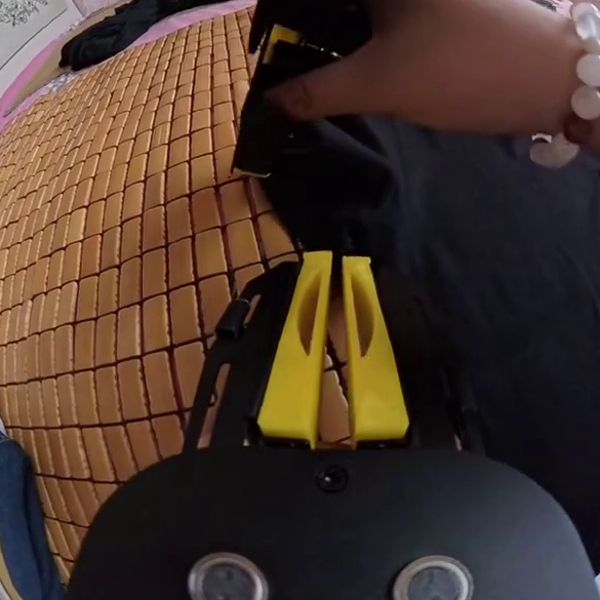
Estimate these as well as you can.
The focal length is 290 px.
Comparing the spot at pixel [111, 360] with the spot at pixel [187, 17], the nearer to the camera is the spot at pixel [111, 360].
As the crow flies, the spot at pixel [187, 17] to the spot at pixel [105, 247] is 68 cm.
The depth of the spot at pixel [87, 216] is 27 cm.
